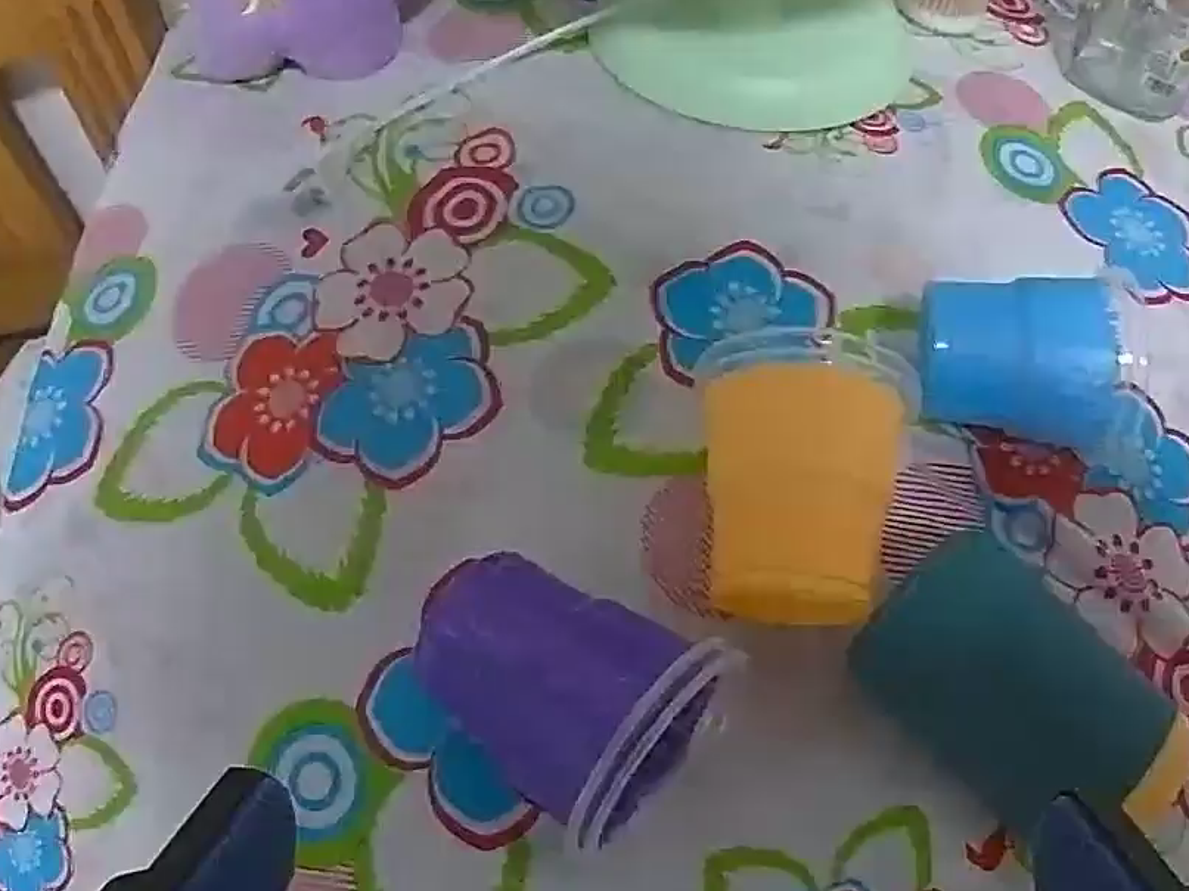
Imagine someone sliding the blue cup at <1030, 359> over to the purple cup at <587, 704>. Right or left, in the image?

left

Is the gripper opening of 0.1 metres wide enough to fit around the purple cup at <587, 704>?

Yes

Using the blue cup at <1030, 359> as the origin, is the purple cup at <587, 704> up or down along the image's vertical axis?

down

